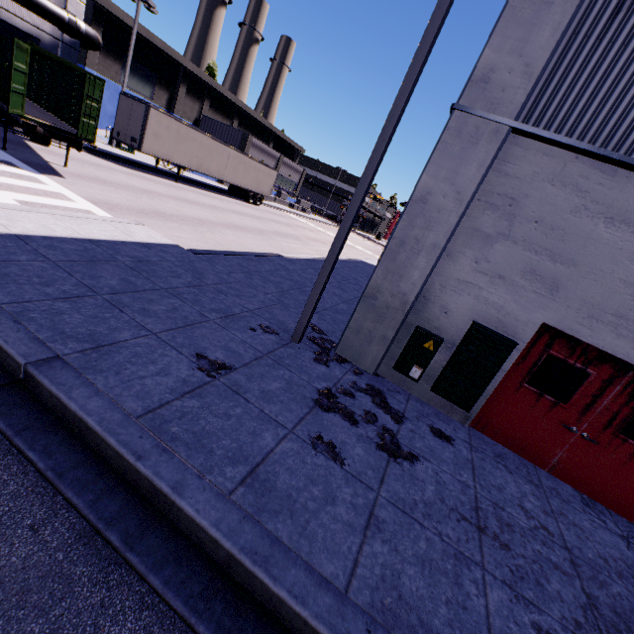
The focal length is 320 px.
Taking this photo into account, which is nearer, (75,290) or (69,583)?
(69,583)

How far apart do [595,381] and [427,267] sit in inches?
133

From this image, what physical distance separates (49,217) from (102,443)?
21.8 ft

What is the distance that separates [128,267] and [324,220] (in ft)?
186

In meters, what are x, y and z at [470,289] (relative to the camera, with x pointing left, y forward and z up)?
(-2.79, 5.78, 0.50)

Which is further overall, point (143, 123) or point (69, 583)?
point (143, 123)

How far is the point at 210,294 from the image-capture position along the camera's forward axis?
6.86 meters

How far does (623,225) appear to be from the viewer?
15.8ft

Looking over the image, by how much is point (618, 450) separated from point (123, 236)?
11125 mm

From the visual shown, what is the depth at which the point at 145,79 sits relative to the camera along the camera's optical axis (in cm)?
3397

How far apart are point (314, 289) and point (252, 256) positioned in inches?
243

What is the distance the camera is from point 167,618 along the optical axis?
7.26 ft

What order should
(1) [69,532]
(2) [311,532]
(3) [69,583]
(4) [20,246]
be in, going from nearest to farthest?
(3) [69,583] → (1) [69,532] → (2) [311,532] → (4) [20,246]

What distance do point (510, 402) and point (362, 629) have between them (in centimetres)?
488

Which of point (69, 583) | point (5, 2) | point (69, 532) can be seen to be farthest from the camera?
point (5, 2)

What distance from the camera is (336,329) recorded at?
26.8ft

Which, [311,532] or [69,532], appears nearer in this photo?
[69,532]

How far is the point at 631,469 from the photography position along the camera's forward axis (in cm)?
536

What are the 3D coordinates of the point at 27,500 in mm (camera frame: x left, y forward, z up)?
(2274, 2488, -1442)

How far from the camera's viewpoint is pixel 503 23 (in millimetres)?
4840

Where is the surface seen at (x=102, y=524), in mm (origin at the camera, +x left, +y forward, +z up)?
(1683, 2488, -1629)

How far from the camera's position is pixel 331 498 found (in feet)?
11.0

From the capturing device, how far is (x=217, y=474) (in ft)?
10.1
